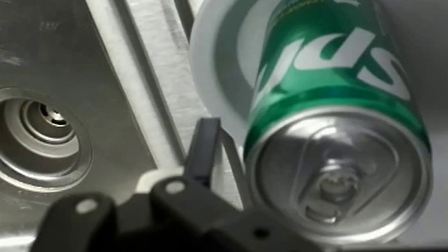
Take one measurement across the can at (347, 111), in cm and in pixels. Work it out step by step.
Real span ≈ 4.9 cm
Opposite edges: (249, 121), (415, 105)
Span in pixels = √((415 - 249)² + (121 - 105)²) = 167 px
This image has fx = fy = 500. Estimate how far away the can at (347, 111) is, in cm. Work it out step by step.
Distance = focal length · real span / span in pixels = 500 · 4.9 / 167 = 14.7 cm
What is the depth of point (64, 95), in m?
0.433
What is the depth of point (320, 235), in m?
0.153
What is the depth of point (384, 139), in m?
0.137
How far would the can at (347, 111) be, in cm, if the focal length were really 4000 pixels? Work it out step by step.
Distance = focal length · real span / span in pixels = 4000 · 4.9 / 167 = 117.4 cm
